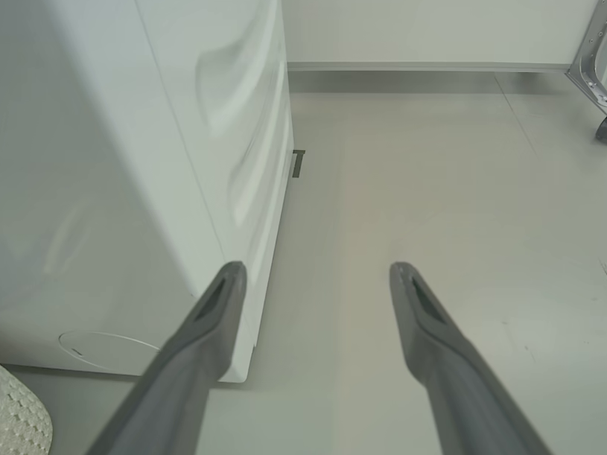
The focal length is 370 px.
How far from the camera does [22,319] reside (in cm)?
28.2

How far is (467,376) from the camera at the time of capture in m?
0.072

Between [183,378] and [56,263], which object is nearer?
[183,378]

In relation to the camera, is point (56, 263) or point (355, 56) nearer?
point (56, 263)

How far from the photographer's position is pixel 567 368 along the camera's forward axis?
14.81 inches

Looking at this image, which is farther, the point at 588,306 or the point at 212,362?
the point at 588,306

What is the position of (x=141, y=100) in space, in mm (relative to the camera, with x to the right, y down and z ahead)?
(-73, -57, 171)

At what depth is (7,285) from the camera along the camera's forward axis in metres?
0.246

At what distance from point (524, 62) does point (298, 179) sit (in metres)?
0.521

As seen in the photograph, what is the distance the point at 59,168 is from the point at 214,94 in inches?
5.02

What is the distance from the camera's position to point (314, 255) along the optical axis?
1.693 feet

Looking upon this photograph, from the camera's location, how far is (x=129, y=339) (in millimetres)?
296

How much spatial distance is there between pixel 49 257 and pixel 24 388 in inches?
7.60

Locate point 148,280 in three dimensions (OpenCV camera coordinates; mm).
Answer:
(-100, 34, 232)

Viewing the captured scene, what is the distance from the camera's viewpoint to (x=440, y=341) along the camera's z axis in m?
0.082

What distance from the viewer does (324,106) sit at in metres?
0.825

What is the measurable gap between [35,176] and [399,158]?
0.587m

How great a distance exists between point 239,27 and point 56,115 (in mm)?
217

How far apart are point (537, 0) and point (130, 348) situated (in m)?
0.842

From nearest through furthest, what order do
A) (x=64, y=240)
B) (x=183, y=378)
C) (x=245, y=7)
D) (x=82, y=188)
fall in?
1. (x=183, y=378)
2. (x=82, y=188)
3. (x=64, y=240)
4. (x=245, y=7)

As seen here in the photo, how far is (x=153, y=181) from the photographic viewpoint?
18.4 centimetres

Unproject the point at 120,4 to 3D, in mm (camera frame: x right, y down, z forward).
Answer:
(-74, -89, 154)

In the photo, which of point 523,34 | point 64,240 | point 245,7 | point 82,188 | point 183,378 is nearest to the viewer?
point 183,378
